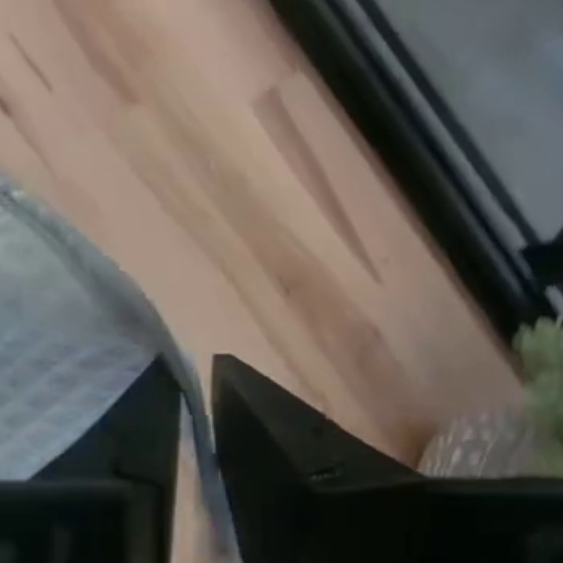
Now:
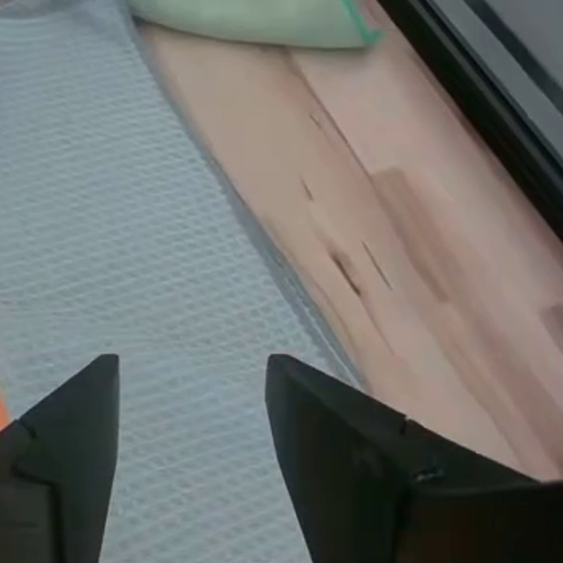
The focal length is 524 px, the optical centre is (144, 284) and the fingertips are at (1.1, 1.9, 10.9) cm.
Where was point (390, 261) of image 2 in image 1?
[51, 53]
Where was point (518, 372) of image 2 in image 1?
[232, 183]
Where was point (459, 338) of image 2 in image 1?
[160, 154]
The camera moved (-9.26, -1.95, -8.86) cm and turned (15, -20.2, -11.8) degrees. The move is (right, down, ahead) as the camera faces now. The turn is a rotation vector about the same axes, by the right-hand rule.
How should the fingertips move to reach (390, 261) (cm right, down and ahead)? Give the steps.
In image 1: (51, 53)
Lens distortion: small
Corrected for the turn = (51, 53) rotated by (-15, 20.2, 11.8) degrees = (270, 207)
Shift in x = 270 - 390 = -120 px
Pixels from centre = 270 - 144 = 126 px
Depth = (focal length × move right - pixels from centre × move ahead) / shift = (524 × (-9.26) - 126 × (-8.86)) / (-120) = (-4852.24 - (-1116.36)) / (-120) = -3735.88 / (-120) = 31.1 cm
Right of the camera = (x - centre x) × depth / focal length = (390 - 144) × 31.1 / 524 = 14.6 cm
Down from the camera = (y - centre y) × depth / focal length = (261 - 284) × 31.1 / 524 = -1.4 cm
Offset = (right, down, depth) - fingertips = (14.6, -1.4, 31.1) - (1.1, 1.9, 10.9) = (13.5, -3.3, 20.2) cm
Between the fingers? no
